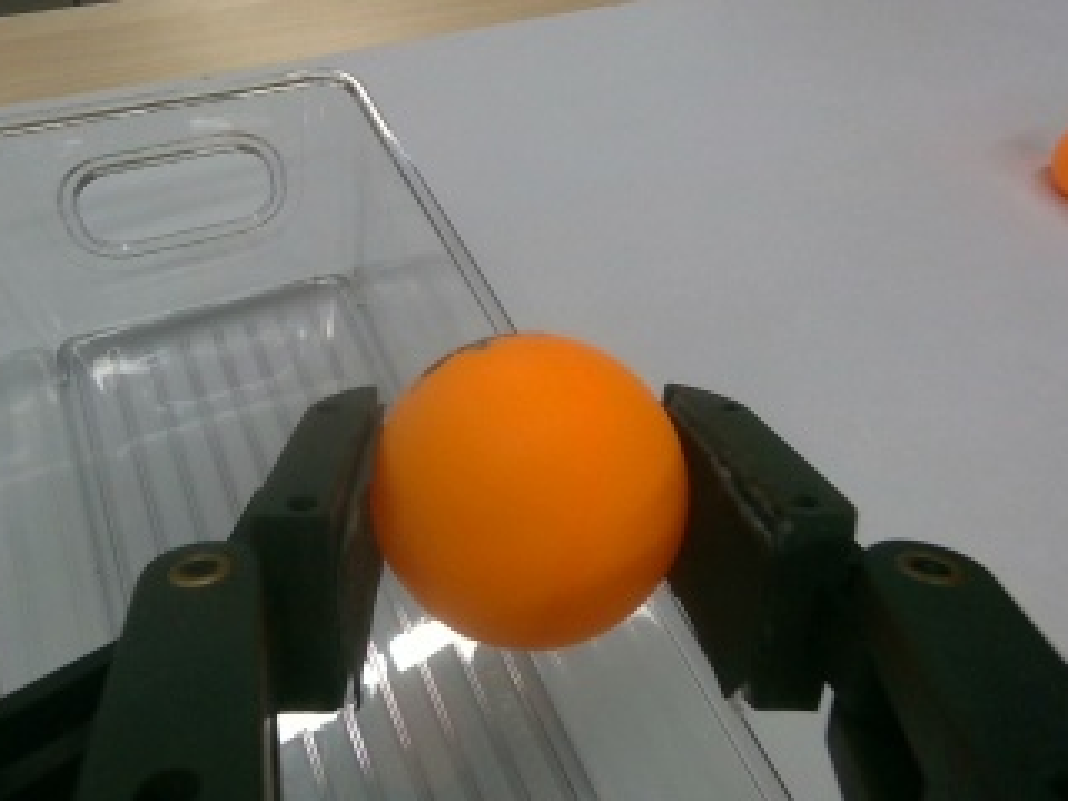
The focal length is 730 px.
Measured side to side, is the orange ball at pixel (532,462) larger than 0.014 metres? Yes
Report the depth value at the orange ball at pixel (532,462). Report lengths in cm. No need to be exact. Approximately 7 centimetres
